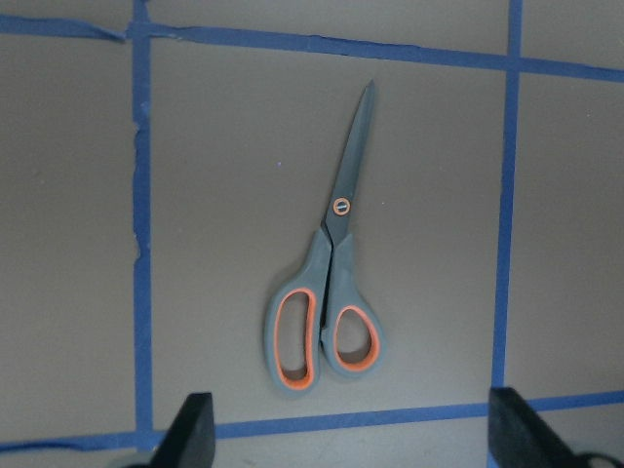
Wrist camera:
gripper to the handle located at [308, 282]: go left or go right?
Left for the handle located at [308, 282].

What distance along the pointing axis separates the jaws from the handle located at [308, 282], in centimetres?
Looks like 12.6 cm.

